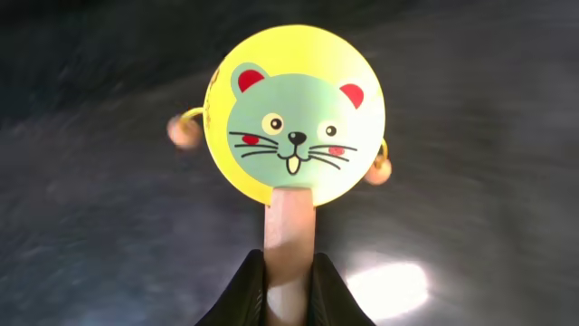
From the viewpoint of this photo, the spot at [63, 220] is 0.205 m away.
From the viewpoint of this photo, the spot at [97, 256] is 0.201 m away.
Between the spot at [52, 198] and the yellow rattle drum at [294, 113], the one lying at greater depth is the spot at [52, 198].
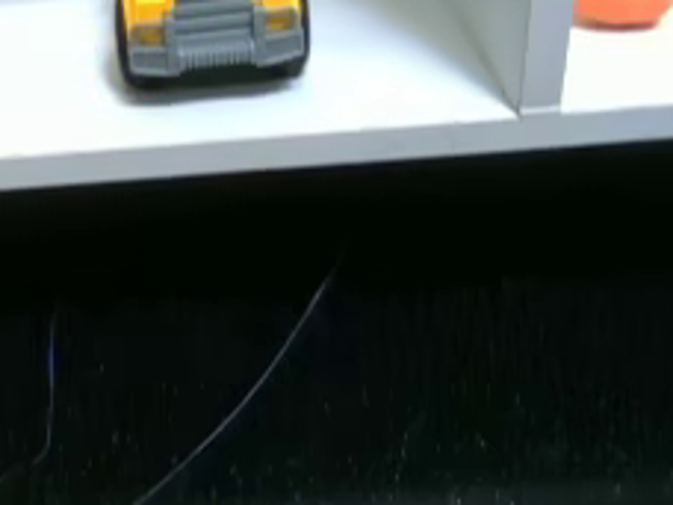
From the viewpoint of this photo, the spot at [506, 72] is 0.320 m away.
From the viewpoint of this photo, the spot at [464, 432] is 0.330 m away.
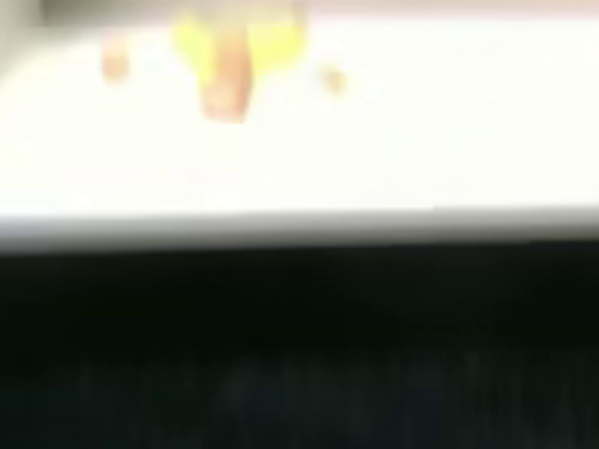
From the viewpoint of this photo, the spot at [22, 326] is 0.414 m away.
From the viewpoint of this photo, the spot at [434, 55] is 0.415 m away.
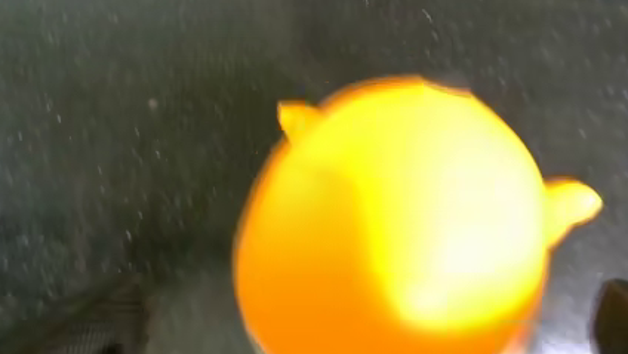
From the viewpoint of this photo, the spot at [570, 119] is 0.195 m away.
From the viewpoint of this photo, the spot at [42, 11] is 0.266 m away.
